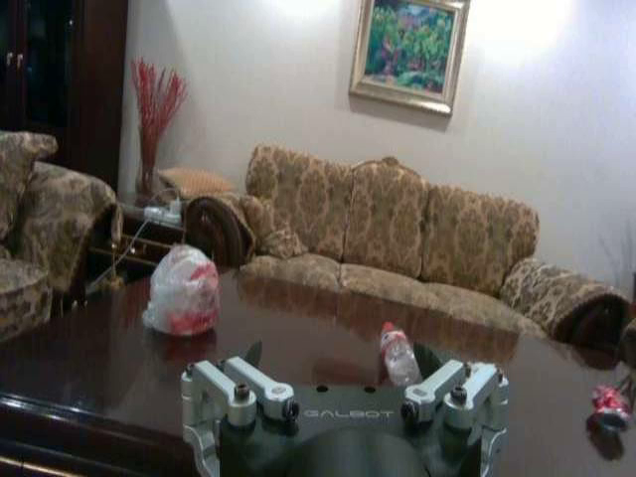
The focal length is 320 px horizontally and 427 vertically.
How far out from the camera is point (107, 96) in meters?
2.370

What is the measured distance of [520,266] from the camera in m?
2.057

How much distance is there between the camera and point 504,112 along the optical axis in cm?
237.9

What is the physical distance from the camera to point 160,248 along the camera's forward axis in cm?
174.4

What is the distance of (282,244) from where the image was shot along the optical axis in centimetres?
182.5

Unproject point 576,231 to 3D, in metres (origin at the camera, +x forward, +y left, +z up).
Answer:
(2.408, -1.918, 0.052)

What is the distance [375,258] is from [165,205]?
1389mm

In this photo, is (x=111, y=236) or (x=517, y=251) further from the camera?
(x=517, y=251)

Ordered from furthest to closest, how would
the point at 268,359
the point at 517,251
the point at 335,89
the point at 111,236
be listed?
1. the point at 335,89
2. the point at 517,251
3. the point at 111,236
4. the point at 268,359

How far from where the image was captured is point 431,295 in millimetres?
1719

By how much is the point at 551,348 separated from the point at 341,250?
127.4 centimetres

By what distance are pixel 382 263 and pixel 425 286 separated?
1.008 feet

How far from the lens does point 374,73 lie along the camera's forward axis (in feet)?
7.928

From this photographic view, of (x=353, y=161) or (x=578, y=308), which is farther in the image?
(x=353, y=161)

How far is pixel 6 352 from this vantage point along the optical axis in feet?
1.675

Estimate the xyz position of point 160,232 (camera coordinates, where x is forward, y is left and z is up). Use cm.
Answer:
(174.3, 88.3, 3.4)

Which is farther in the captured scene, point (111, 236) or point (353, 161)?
point (353, 161)

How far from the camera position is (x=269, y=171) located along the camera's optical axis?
221.2 cm

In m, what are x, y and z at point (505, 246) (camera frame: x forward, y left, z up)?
(2.111, -1.204, -0.032)

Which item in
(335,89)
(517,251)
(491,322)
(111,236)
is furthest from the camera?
(335,89)

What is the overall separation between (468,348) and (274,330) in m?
0.576

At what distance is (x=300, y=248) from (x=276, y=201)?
0.361 meters

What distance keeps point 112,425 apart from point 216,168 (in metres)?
2.266
